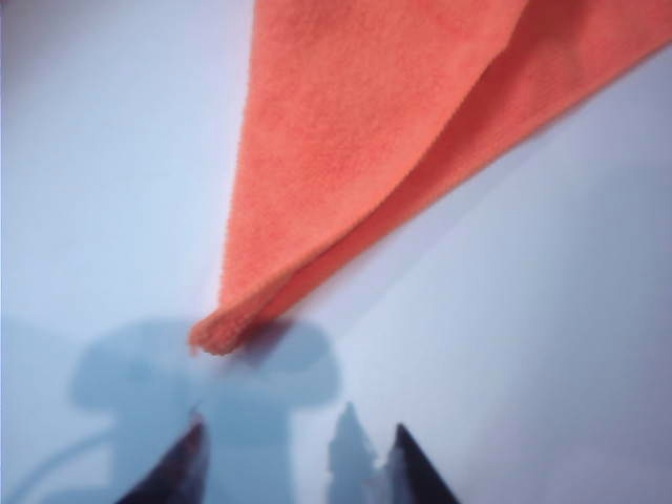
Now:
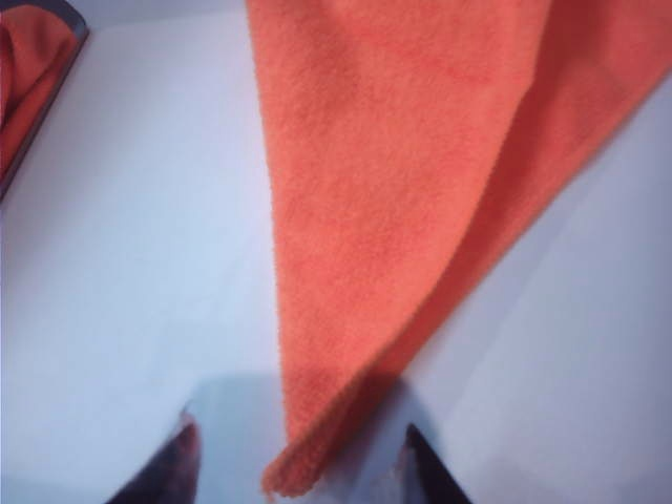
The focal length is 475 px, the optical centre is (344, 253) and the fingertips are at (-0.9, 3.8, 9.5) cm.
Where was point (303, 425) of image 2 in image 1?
[235, 296]
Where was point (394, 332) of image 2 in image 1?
[332, 238]
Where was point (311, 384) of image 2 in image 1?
[249, 267]
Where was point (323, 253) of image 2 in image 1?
[285, 156]
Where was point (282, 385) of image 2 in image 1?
[223, 263]
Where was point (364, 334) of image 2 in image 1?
[306, 235]
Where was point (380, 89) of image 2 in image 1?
[371, 18]
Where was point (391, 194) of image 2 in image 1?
[358, 117]
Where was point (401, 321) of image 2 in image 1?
[341, 230]
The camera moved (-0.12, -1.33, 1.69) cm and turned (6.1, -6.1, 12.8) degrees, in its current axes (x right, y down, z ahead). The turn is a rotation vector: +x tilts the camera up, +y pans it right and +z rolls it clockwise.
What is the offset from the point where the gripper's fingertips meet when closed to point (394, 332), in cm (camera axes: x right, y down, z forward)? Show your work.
In image 1: (332, 238)
Lens distortion: small
With the camera's turn undone = (332, 238) rotated by (-6.1, 6.1, -12.8) degrees = (385, 286)
Disparity in y = 286 - 332 = -46 px
Pixels from centre = 286 - 253 = 33 px
Depth = (focal length · move down - pixels from centre · move ahead) / disparity = (475 · (-1.33) - 33 · 1.69) / (-46) = (-631.75 - 55.77) / (-46) = -687.52 / (-46) = 14.9 cm
Right of the camera = (x - centre x) · depth / focal length = (394 - 344) · 14.9 / 475 = 1.6 cm
Down from the camera = (y - centre y) · depth / focal length = (332 - 253) · 14.9 / 475 = 2.5 cm
From the fingertips = (right, down, depth) - fingertips = (1.6, 2.5, 14.9) - (-0.9, 3.8, 9.5) = (2.5, -1.3, 5.4) cm
Would the fingertips close on that exact spot? no
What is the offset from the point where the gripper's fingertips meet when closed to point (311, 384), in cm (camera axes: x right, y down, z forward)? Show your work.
In image 1: (249, 267)
Lens distortion: small
With the camera's turn undone = (249, 267) rotated by (-6.1, 6.1, -12.8) degrees = (311, 332)
Disparity in y = 332 - 384 = -52 px
Pixels from centre = 332 - 253 = 79 px
Depth = (focal length · move down - pixels from centre · move ahead) / disparity = (475 · (-1.33) - 79 · 1.69) / (-52) = (-631.75 - 133.51) / (-52) = -765.26 / (-52) = 14.7 cm
Right of the camera = (x - centre x) · depth / focal length = (311 - 344) · 14.7 / 475 = -1.0 cm
Down from the camera = (y - centre y) · depth / focal length = (384 - 253) · 14.7 / 475 = 4.1 cm
From the fingertips = (right, down, depth) - fingertips = (-1.0, 4.1, 14.7) - (-0.9, 3.8, 9.5) = (-0.1, 0.3, 5.2) cm
Would the fingertips close on that exact spot? no
